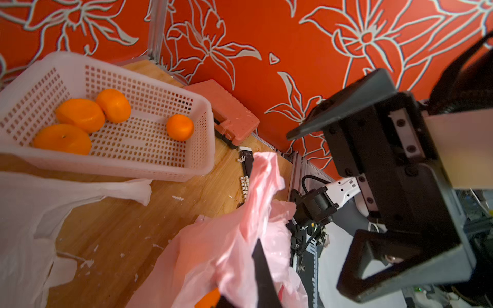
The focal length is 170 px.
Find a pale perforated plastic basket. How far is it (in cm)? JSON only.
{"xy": [134, 150], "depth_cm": 43.2}
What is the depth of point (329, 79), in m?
0.607
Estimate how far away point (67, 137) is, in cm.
32.4
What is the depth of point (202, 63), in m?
0.715
